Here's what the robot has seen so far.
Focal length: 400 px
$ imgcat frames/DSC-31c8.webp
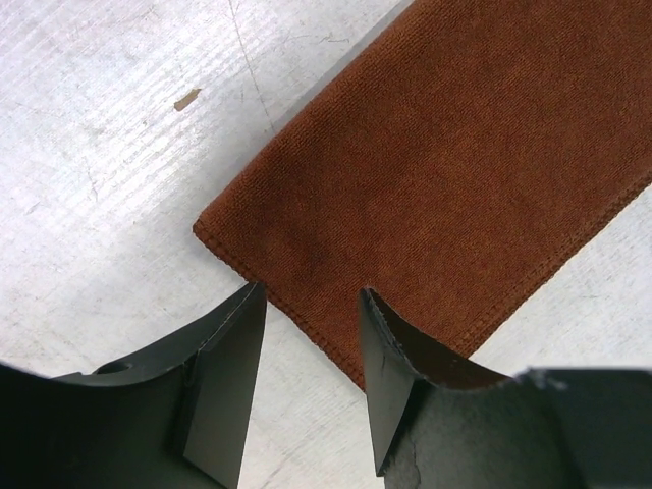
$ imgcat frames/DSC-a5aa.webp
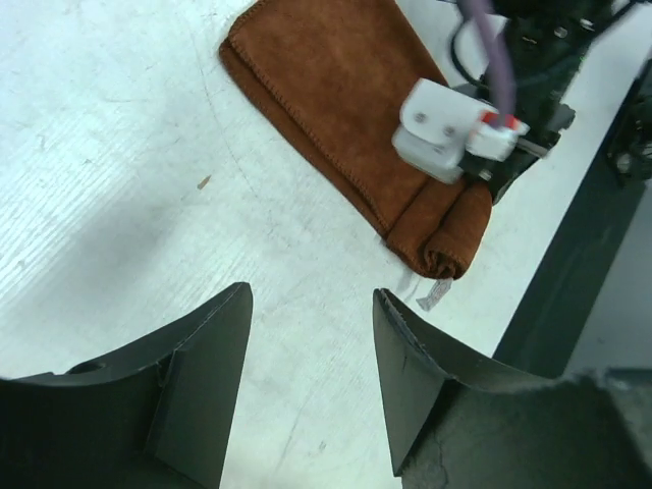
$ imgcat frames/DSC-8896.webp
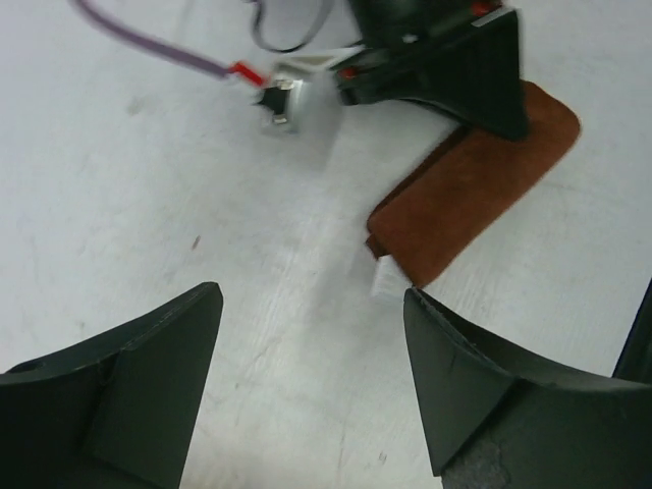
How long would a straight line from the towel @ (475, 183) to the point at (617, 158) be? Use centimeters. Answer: 13.2 centimeters.
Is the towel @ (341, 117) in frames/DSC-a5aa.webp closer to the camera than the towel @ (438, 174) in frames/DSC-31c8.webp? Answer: No.
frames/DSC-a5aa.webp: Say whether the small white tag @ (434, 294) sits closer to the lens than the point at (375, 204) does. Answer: No.
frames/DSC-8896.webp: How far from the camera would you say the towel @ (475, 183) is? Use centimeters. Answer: 27.3 centimeters.
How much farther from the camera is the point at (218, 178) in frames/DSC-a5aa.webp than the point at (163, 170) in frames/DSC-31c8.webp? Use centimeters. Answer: 11.2 centimeters.
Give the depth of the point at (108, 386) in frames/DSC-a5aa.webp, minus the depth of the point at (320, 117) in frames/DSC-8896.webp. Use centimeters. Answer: -26.9 centimeters.
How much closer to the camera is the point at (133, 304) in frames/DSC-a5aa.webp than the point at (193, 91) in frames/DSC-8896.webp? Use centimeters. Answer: 8.4 centimeters.
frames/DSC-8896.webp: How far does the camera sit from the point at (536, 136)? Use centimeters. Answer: 26.9 centimeters.
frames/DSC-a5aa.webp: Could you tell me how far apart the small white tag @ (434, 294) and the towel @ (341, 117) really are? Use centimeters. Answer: 18.8 centimeters.
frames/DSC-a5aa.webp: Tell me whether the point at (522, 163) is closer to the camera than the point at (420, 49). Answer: Yes.
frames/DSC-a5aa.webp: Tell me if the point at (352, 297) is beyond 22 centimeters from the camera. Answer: Yes.
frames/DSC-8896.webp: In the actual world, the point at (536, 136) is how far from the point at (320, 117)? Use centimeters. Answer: 16.1 centimeters.
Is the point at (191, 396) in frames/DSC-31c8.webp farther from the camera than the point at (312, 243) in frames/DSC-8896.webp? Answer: No.
